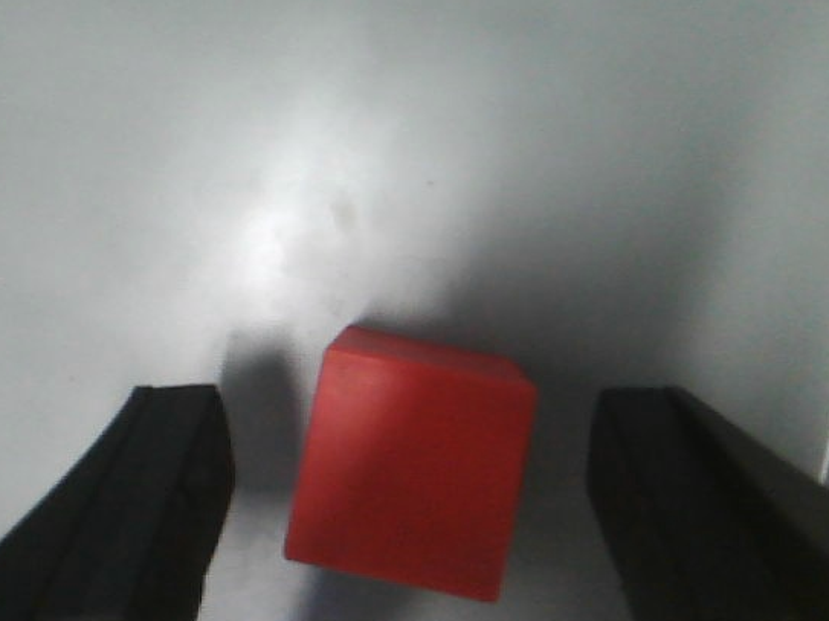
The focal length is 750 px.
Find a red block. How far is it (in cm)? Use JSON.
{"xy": [419, 426], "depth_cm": 12.1}
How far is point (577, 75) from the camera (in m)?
0.161
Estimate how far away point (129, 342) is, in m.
0.161
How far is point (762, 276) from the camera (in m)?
0.156
